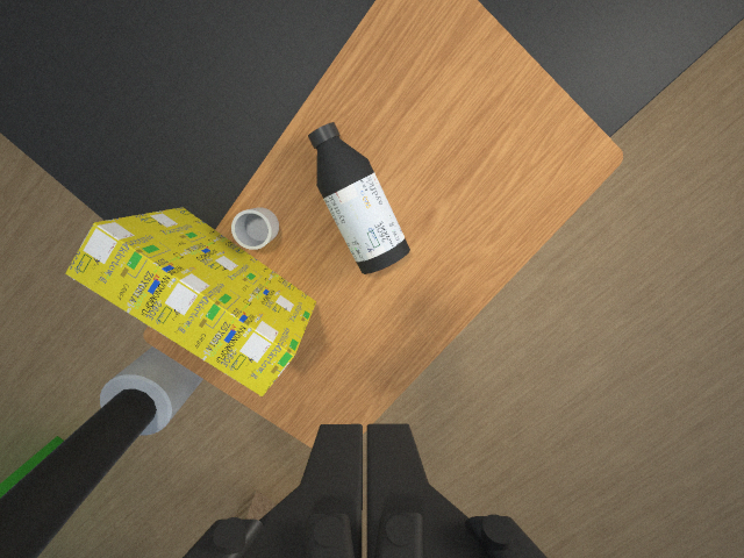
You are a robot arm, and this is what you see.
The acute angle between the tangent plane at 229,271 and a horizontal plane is 90°.
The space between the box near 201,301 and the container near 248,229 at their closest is 0.016 m.
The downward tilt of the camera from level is 74°.
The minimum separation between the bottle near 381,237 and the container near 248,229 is 0.061 m.
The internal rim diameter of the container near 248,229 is 0.035 m.
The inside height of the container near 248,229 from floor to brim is 0.031 m.
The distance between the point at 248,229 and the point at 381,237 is 0.159 m.
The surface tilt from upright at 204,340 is 90°.
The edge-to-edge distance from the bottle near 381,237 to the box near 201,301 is 0.072 m.
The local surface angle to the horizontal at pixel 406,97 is 0°.
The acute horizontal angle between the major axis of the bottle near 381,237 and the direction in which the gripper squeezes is 64°.
